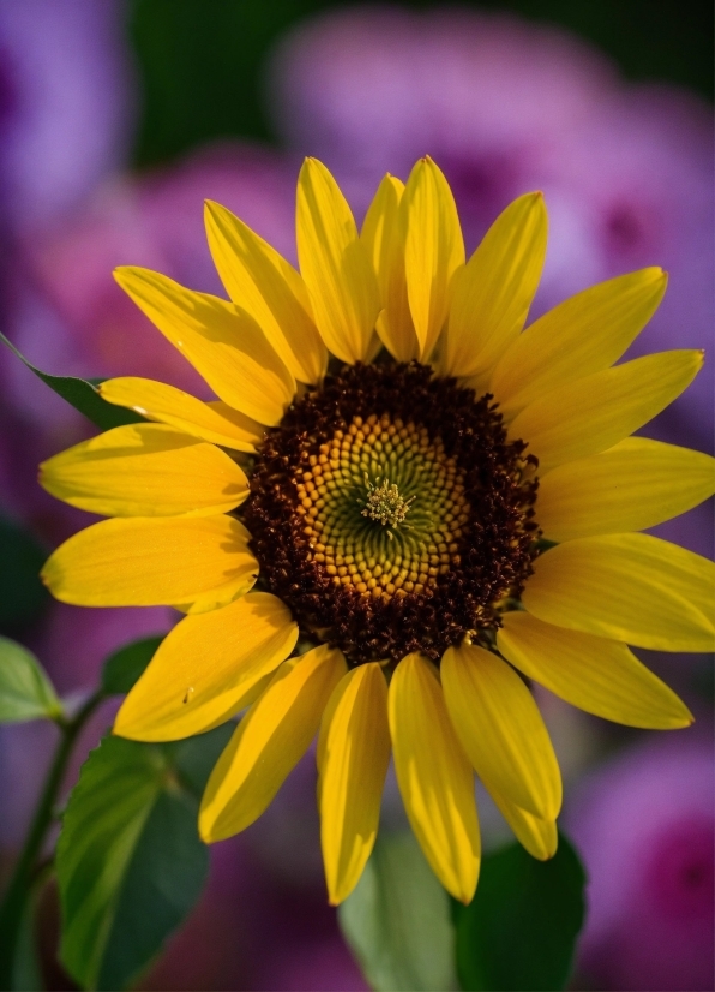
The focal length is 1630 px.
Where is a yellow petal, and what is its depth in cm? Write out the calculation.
Pixel: (433, 777)
Edges: (407, 657), (464, 902)
Size in the image = sqrt((464 - 407)^2 + (902 - 657)^2) = 252 px
True size ≈ 4.1 cm
Distance from the camera = focal length * true size / size in the image = 1630 * 4.1 / 252 = 26.5 cm
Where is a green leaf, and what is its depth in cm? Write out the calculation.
Pixel: (131, 853)
Edges: (92, 987), (164, 745)
Size in the image = sqrt((164 - 92)^2 + (987 - 745)^2) = 252 px
True size ≈ 4.6 cm
Distance from the camera = focal length * true size / size in the image = 1630 * 4.6 / 252 = 29.8 cm
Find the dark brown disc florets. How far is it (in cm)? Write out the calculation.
Pixel: (391, 511)
Edges: (350, 366), (434, 657)
Size in the image = sqrt((434 - 350)^2 + (657 - 366)^2) = 303 px
True size ≈ 5.6 cm
Distance from the camera = focal length * true size / size in the image = 1630 * 5.6 / 303 = 30.1 cm
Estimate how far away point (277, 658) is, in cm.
27.3
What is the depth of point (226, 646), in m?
0.273
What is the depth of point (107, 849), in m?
0.291
